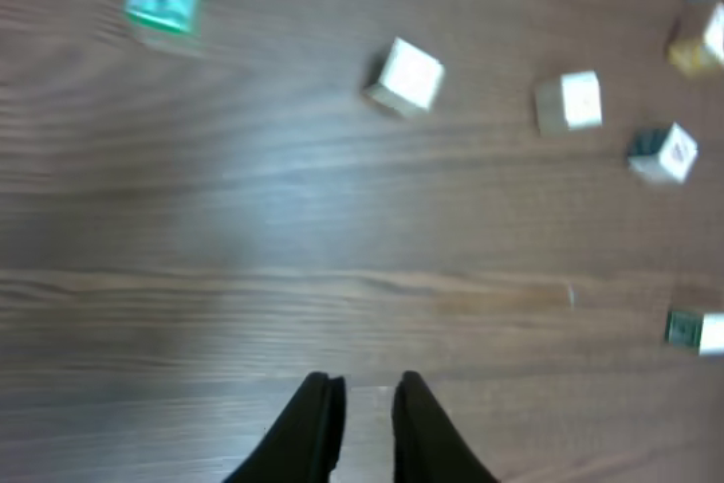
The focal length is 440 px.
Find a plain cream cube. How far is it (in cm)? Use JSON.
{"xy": [406, 87], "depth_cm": 25.9}
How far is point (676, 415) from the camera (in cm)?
40.2
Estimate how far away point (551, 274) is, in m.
0.342
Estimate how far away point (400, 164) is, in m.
0.295
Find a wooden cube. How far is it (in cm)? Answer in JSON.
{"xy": [567, 94], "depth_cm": 29.4}
